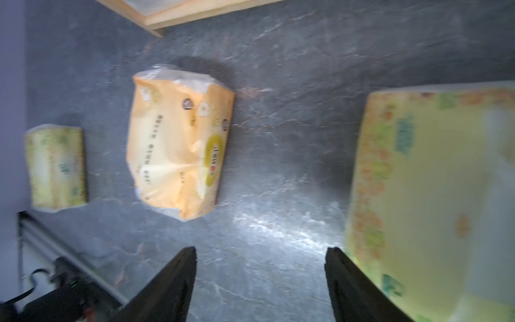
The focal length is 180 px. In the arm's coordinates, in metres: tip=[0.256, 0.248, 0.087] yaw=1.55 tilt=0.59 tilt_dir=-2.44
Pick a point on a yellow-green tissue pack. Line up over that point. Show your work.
Yellow-green tissue pack: at (54, 146)
Spot straight below the gripper: (297, 215)
Gap right in the picture ~ -0.362 m
Gap up in the picture ~ 0.057 m
Picture right, in the arm's axes = (cos(yaw), sin(yaw)) = (cos(1.55), sin(1.55)) = (0.021, 1.000)
Picture up, in the arm's axes = (-sin(yaw), cos(yaw)) = (-1.000, 0.021)
Move = gap right * picture right + gap up * picture up = -0.362 * (0.021, 1.000) + 0.057 * (-1.000, 0.021) = (-0.065, -0.361) m
New position = tip + move = (0.256, 0.248) + (-0.065, -0.361) = (0.191, -0.113) m
Length of the move = sqrt((-0.065)**2 + (-0.361)**2) = 0.367 m
Lined up to begin with (within 0.02 m)? 0.367 >= 0.02, so no
